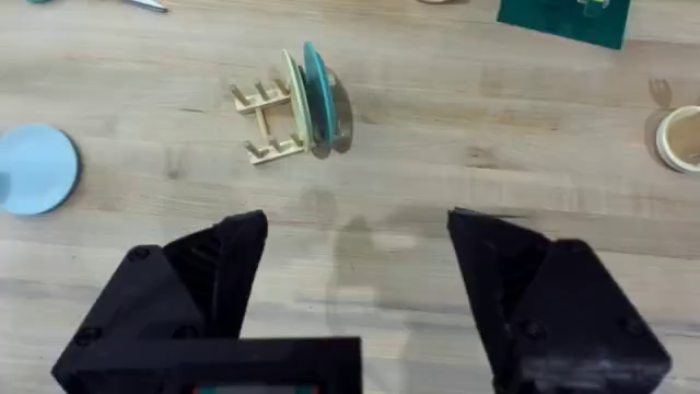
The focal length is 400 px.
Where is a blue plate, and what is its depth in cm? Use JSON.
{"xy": [35, 167], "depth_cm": 49.8}
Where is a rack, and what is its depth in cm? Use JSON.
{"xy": [266, 120], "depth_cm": 50.6}
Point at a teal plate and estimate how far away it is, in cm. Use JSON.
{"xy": [318, 93], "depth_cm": 40.2}
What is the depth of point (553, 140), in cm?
50.0
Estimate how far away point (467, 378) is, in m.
0.470
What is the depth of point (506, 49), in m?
0.513
